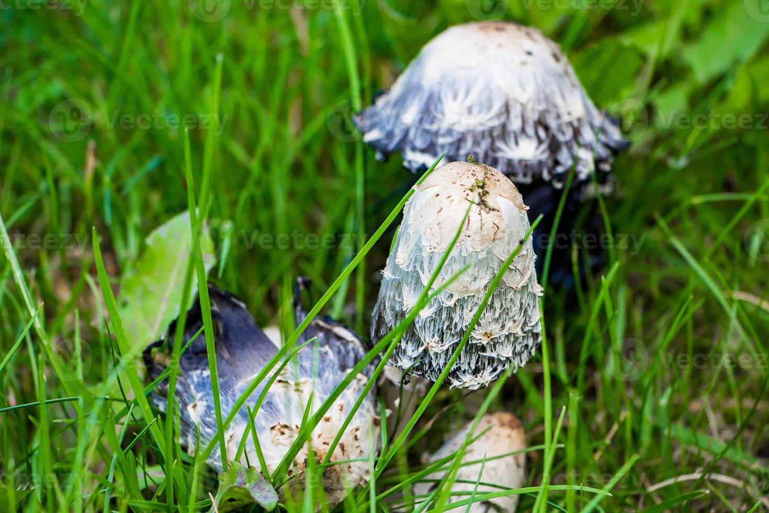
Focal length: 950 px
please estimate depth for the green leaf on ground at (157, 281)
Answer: About 242 mm.
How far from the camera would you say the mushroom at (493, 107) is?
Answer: About 224 mm.
